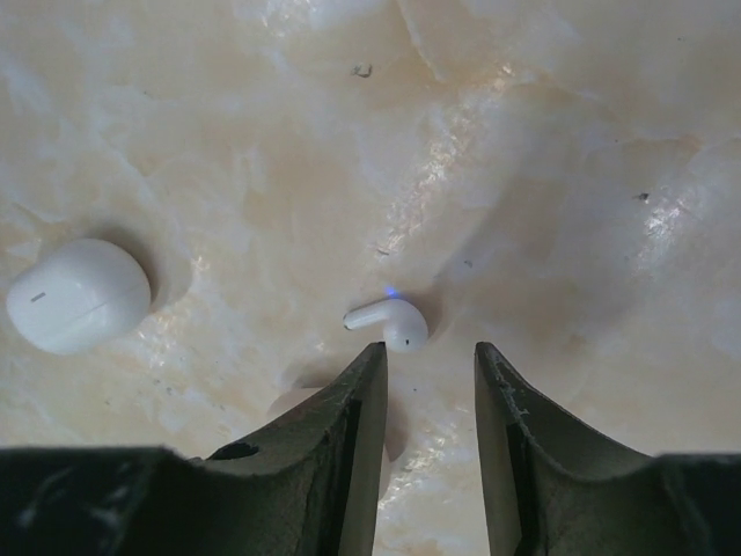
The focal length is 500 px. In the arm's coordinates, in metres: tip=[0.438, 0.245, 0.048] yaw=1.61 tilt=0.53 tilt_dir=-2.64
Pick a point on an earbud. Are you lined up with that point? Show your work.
Earbud: pixel (391, 312)
Spot straight below the gripper: (451, 314)
Error right in the image: about -0.019 m
Error up in the image: about 0.001 m
Image right, in the arm's axes = (cos(yaw), sin(yaw)) = (cos(1.61), sin(1.61)) = (-0.039, 0.999)
Image up, in the arm's axes = (-sin(yaw), cos(yaw)) = (-0.999, -0.039)
Move = error right * image right + error up * image up = -0.019 * (-0.039, 0.999) + 0.001 * (-0.999, -0.039) = (0.000, -0.019) m
New position = tip + move = (0.438, 0.245) + (0.000, -0.019) = (0.438, 0.226) m
Distance to move = sqrt(0.000^2 + (-0.019)^2) = 0.019 m
Lined up (within 0.02 m)? 0.019 < 0.02, so yes
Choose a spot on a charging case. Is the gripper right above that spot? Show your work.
Charging case: pixel (78, 301)
Spot straight below the gripper: (451, 314)
Error right in the image: about -0.138 m
Error up in the image: about -0.004 m
Image right, in the arm's axes = (cos(yaw), sin(yaw)) = (cos(1.61), sin(1.61)) = (-0.039, 0.999)
Image up, in the arm's axes = (-sin(yaw), cos(yaw)) = (-0.999, -0.039)
Move = error right * image right + error up * image up = -0.138 * (-0.039, 0.999) + (-0.004) * (-0.999, -0.039) = (0.009, -0.138) m
New position = tip + move = (0.438, 0.245) + (0.009, -0.138) = (0.447, 0.107) m
Distance to move = sqrt(0.009^2 + (-0.138)^2) = 0.138 m
Lined up (within 0.02 m)? 0.138 >= 0.02, so no
